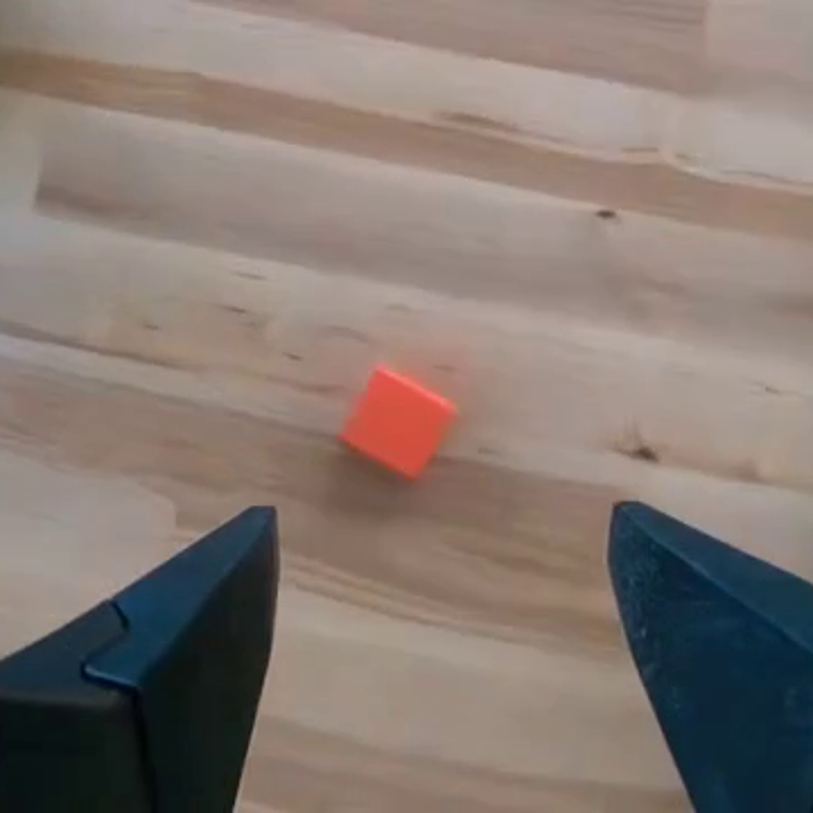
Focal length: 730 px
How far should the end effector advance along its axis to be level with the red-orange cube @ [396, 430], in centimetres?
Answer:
~13.9 cm.
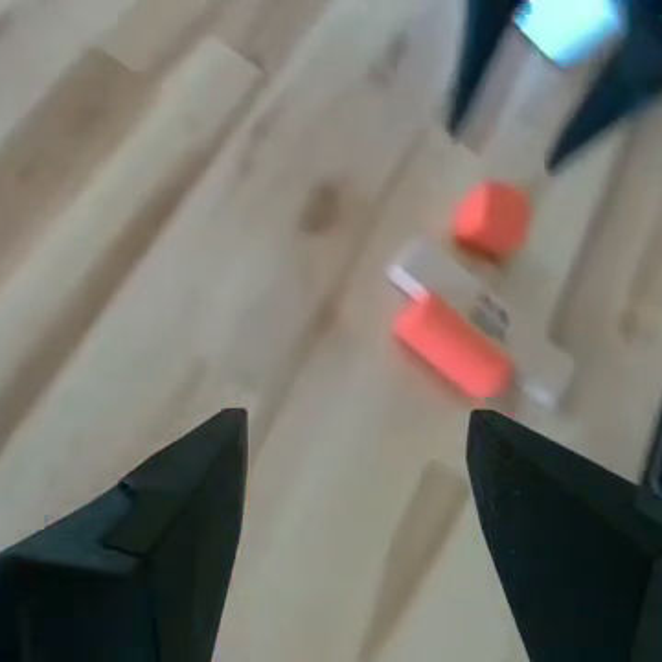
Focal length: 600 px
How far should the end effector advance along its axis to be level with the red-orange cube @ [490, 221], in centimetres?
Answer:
~24.3 cm.
